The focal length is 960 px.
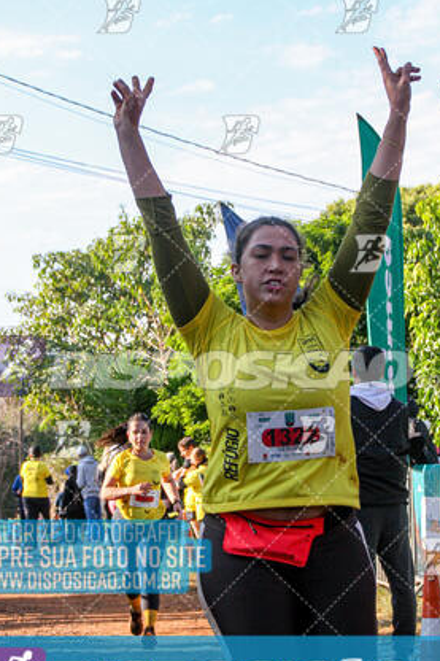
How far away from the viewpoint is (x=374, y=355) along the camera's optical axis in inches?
236

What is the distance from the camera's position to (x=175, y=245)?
105 inches

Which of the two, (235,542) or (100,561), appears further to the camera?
(100,561)

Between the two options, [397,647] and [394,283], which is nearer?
[397,647]

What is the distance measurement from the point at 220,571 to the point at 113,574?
38.2 feet

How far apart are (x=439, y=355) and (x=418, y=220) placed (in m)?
14.8

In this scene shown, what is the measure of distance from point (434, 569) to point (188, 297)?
6.48 feet

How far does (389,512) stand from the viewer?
545 cm

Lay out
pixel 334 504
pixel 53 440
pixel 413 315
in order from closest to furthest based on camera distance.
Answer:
pixel 334 504 < pixel 413 315 < pixel 53 440

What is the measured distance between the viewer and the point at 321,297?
9.33ft

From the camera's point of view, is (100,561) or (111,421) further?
(111,421)

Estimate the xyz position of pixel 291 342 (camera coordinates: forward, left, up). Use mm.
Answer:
(2690, -201, -33)

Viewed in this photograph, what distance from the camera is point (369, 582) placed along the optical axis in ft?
8.74

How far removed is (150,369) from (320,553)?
1172 inches

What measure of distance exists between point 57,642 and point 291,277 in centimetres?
577

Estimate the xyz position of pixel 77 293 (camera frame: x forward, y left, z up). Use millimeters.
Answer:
(35491, 5291, 1386)

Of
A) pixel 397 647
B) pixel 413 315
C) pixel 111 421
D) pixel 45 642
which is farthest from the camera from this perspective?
pixel 111 421

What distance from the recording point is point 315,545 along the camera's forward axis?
8.40 ft

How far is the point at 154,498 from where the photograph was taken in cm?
783

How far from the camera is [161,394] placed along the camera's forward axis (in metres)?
29.5

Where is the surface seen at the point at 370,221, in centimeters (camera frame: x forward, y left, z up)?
(275, -44, 31)

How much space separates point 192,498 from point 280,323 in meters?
10.3

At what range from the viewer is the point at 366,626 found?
261cm
